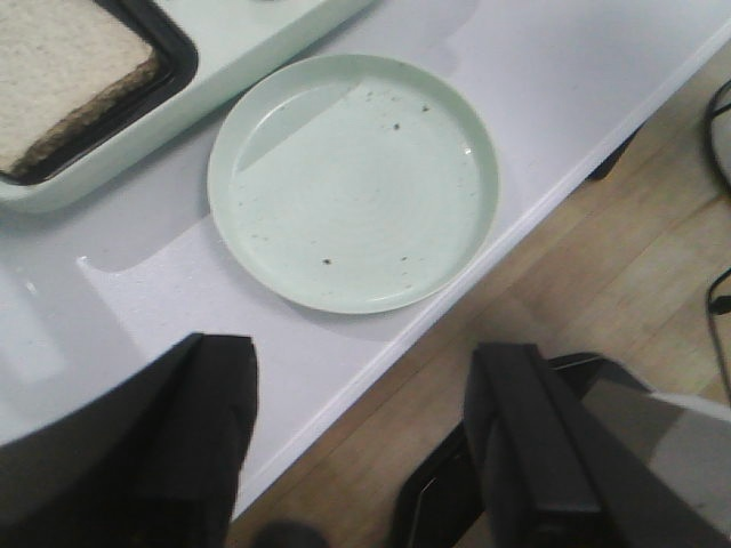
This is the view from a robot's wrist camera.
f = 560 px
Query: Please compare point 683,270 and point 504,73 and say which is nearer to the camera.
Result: The nearer to the camera, of point 683,270 and point 504,73, is point 504,73.
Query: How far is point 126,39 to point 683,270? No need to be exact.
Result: Point 683,270 lies at a distance from point 126,39 of about 115 centimetres.
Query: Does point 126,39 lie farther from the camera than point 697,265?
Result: no
